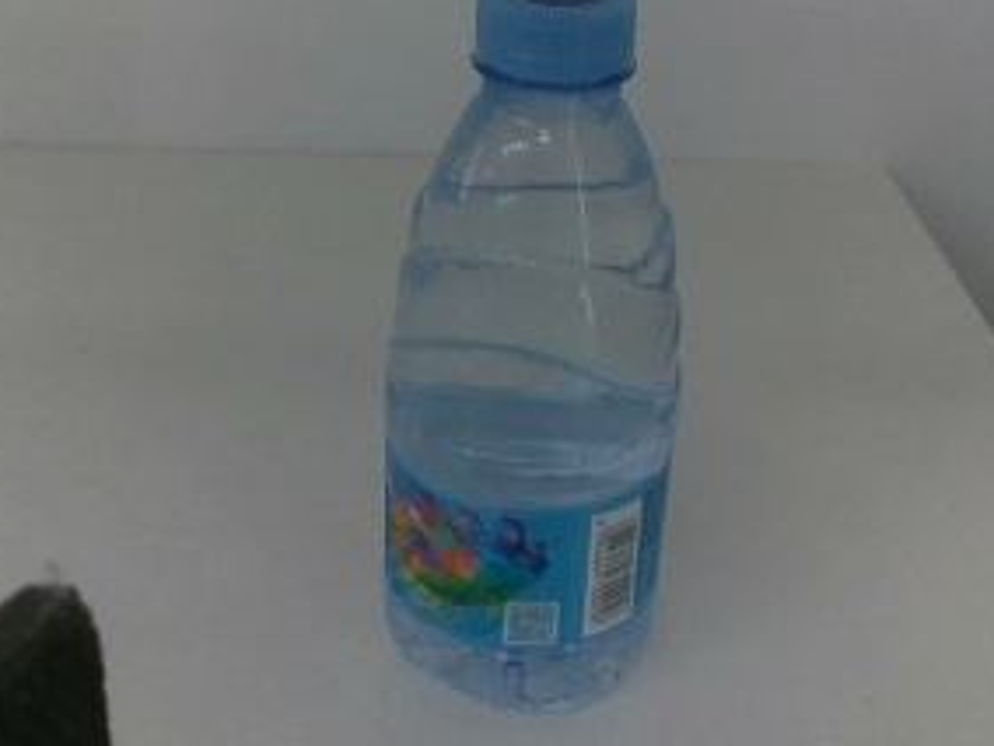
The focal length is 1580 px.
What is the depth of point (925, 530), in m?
0.440
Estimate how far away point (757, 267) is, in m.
0.580
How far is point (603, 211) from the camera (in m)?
0.322
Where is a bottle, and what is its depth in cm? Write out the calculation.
Pixel: (533, 330)
Edges: (393, 339), (677, 339)
Apparent size = 677 − 393 = 284 px
True size ≈ 6.1 cm
Depth = focal length × true size ÷ apparent size = 1580 × 6.1 ÷ 284 = 33.9 cm
